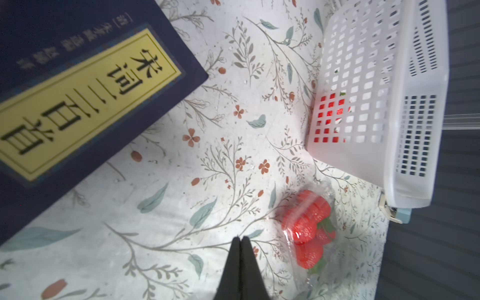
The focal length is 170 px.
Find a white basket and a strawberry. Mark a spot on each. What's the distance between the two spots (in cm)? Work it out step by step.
White basket: at (377, 119), depth ≈ 15.2 cm
Strawberry: at (309, 251), depth ≈ 20.3 cm
Offset across the image ≈ 14.6 cm
Depth offset = 20.3 − 15.2 = 5.1 cm
Straight-line distance = √(offset across the image² + depth offset²) = √(14.6² + 5.1²) = 15.5 cm
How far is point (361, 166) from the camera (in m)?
0.17
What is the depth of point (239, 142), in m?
0.17
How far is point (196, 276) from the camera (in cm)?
15.6
